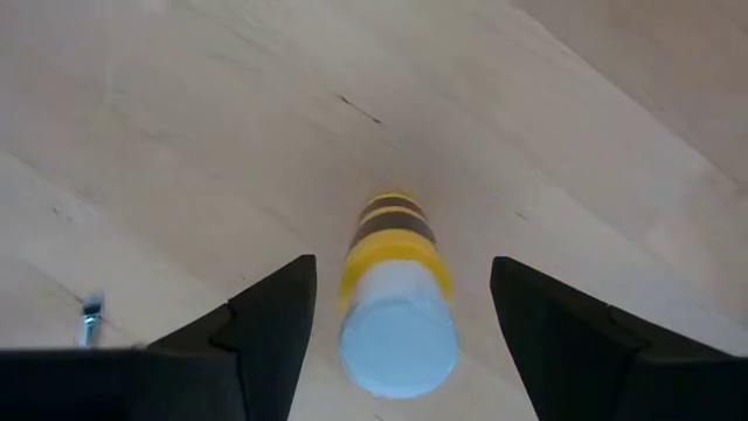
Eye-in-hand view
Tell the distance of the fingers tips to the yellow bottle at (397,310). The gap between the jaw tips and the yellow bottle at (397,310) is about 1 in.
